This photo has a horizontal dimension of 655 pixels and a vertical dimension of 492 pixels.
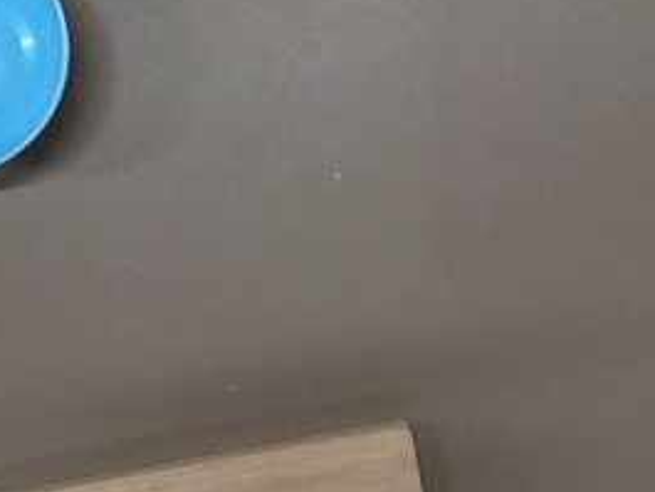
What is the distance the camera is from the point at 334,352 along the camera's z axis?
1.871 ft

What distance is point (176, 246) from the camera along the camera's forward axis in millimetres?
564

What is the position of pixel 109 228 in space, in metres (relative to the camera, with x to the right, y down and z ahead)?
(-0.127, -0.010, 0.562)

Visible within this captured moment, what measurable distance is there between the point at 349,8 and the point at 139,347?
0.232 m

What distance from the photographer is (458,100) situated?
558mm

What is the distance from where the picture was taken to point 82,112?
556mm

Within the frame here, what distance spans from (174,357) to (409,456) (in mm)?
151

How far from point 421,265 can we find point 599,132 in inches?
5.14

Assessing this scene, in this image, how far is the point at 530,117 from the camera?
1.835ft

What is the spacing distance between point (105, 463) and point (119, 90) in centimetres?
22.1

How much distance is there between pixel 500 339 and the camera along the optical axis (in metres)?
0.571

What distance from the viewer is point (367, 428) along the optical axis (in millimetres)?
564

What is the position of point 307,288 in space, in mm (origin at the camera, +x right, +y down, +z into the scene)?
(-11, 25, 567)

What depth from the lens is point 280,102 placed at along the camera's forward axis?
1.827ft

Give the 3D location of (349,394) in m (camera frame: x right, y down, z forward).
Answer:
(0.013, 0.089, 0.573)

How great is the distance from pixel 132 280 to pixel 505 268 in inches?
8.67

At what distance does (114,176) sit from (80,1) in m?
0.101

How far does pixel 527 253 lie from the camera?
0.566m
